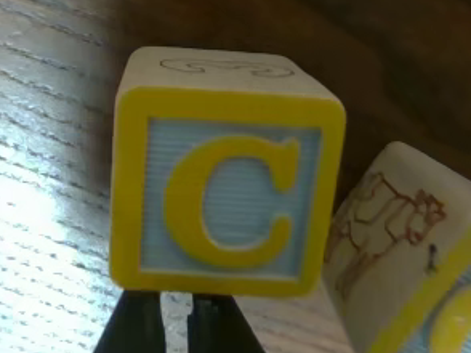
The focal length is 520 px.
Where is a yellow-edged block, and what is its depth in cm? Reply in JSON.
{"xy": [228, 124], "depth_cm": 6.6}
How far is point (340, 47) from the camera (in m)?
0.09
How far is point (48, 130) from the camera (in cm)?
9.8
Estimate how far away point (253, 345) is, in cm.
6.4
